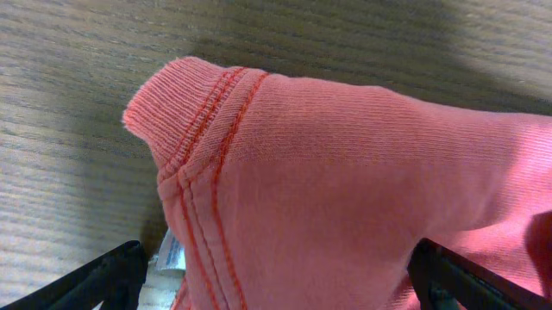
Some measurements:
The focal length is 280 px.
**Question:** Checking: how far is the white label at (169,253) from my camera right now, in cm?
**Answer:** 9.5 cm.

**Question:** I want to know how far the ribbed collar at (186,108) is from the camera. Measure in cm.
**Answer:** 8.4 cm.

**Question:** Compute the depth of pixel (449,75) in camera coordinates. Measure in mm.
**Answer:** 95 mm.

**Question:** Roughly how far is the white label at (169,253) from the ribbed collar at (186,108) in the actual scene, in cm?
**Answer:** 5.0 cm.

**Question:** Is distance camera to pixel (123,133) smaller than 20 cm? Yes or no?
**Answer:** Yes.

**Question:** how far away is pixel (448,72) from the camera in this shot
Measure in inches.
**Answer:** 3.8 in.

